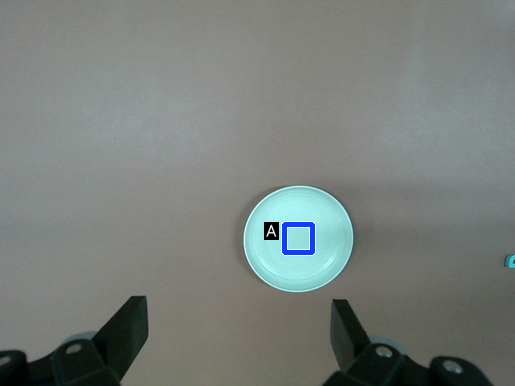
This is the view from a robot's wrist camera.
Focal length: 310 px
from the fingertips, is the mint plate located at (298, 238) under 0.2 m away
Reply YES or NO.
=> NO
